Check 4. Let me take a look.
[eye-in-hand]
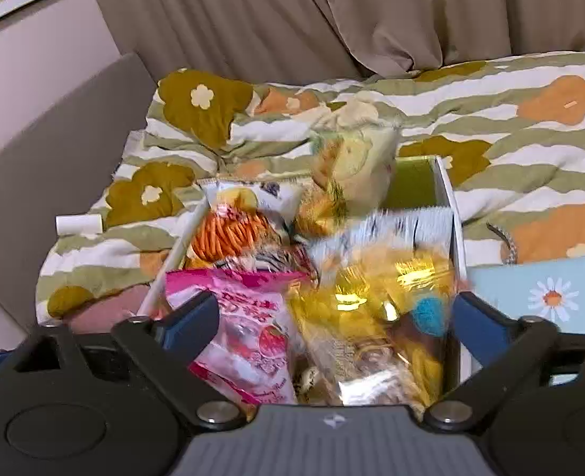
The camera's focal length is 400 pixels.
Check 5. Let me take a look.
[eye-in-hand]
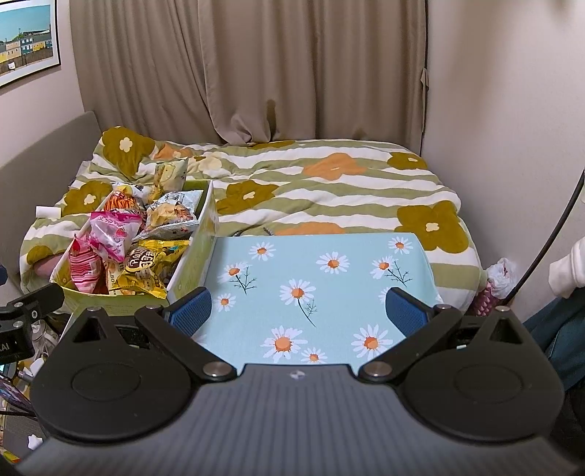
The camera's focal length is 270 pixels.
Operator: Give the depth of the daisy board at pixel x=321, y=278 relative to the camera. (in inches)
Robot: About 18.8 inches.
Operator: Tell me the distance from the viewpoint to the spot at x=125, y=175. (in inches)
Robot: About 46.1 inches.
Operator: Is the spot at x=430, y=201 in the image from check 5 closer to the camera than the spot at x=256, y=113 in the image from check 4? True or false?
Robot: True.
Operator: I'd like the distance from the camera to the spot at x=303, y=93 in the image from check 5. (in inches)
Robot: About 54.4 inches.
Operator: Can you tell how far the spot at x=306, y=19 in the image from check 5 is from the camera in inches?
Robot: About 44.4 inches.
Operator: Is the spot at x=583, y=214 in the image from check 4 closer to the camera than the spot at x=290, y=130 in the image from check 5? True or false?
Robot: True.
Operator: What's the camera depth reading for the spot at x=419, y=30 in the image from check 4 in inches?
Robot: About 44.8 inches.
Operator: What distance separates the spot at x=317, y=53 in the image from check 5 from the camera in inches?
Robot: About 50.7 inches.
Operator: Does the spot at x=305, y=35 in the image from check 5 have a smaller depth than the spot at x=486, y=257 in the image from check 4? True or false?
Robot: False.
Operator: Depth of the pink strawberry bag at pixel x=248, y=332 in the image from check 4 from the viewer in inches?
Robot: About 8.3 inches.
